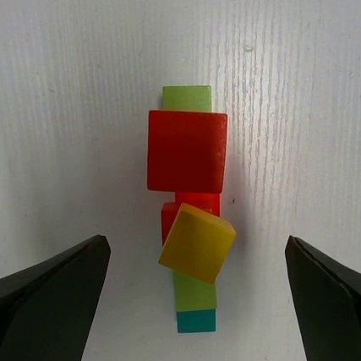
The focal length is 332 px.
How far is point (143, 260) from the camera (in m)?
0.214
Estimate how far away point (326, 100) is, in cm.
19.7
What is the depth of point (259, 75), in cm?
19.2
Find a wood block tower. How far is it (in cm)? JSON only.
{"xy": [189, 207], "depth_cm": 14.4}
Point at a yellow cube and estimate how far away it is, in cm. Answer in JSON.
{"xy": [196, 243], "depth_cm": 13.6}
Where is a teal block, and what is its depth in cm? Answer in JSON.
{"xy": [195, 321], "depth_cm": 21.2}
